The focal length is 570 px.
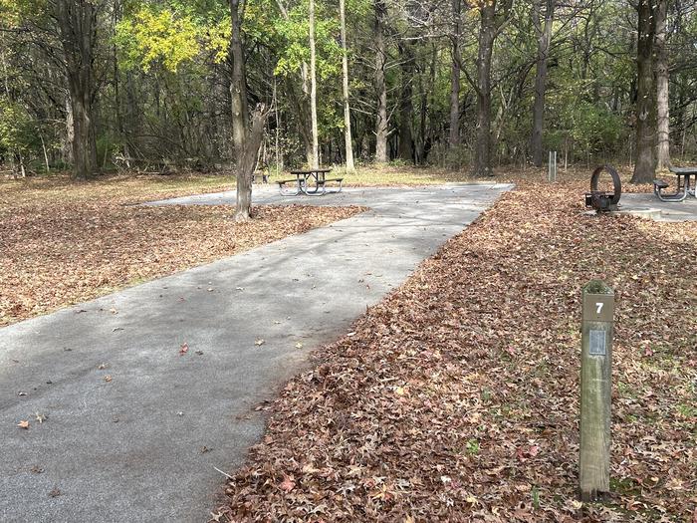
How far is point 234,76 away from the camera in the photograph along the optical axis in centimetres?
1213

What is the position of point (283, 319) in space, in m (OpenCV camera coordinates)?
(-0.65, 0.57, 5.66)

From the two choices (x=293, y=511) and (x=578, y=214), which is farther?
(x=578, y=214)

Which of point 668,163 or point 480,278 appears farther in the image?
point 668,163

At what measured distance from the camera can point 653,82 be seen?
16344 mm

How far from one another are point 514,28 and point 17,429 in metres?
30.8

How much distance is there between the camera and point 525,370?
4469 mm

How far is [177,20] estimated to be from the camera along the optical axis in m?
24.7

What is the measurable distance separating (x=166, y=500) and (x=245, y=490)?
0.37m

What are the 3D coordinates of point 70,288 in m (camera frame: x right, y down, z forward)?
(-3.43, 0.33, 7.05)

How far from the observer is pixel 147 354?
4738 millimetres

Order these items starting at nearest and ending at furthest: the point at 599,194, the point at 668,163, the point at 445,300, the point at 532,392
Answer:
1. the point at 532,392
2. the point at 445,300
3. the point at 599,194
4. the point at 668,163

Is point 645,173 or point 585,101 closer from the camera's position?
point 645,173

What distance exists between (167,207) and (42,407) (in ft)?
40.7

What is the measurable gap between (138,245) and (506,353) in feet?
23.8

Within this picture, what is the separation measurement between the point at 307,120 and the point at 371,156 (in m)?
5.27

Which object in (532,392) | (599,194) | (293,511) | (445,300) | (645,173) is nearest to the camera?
(293,511)

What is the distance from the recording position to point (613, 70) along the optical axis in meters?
29.8

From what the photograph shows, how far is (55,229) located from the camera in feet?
40.0

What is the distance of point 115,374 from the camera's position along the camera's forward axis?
14.2 ft

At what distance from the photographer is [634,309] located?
19.1ft

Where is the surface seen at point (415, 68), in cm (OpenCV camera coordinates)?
(405, -1163, 3447)

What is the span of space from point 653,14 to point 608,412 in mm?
17546
